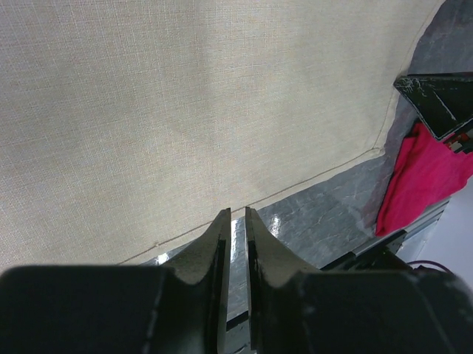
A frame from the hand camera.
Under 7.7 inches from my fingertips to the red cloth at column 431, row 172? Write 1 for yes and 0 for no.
0
